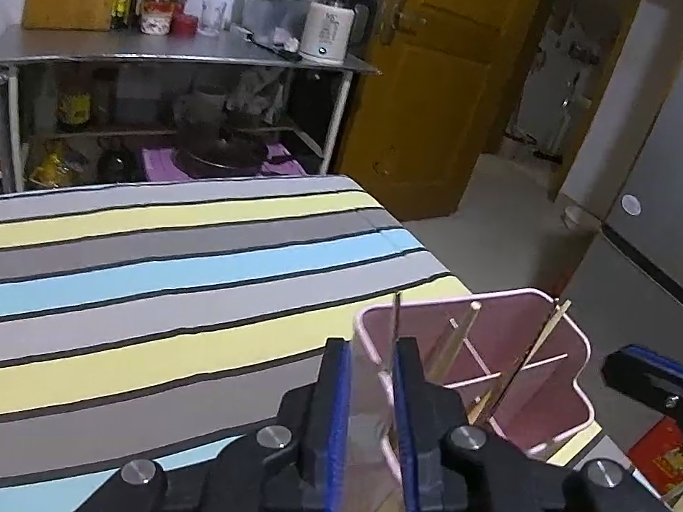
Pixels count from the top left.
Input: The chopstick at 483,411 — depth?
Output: 9.2 inches
